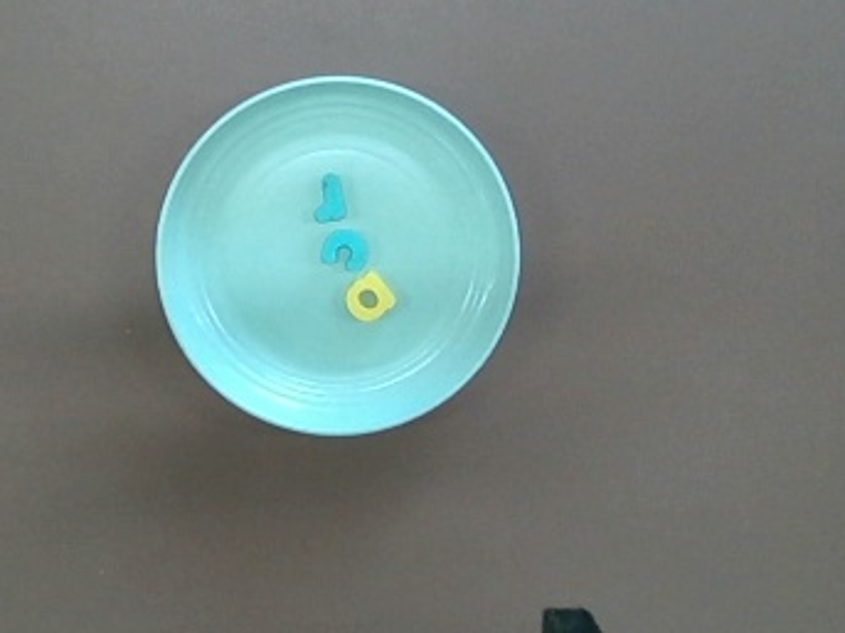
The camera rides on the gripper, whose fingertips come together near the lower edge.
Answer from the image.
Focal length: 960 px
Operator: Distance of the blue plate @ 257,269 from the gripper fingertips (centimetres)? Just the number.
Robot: 38.3
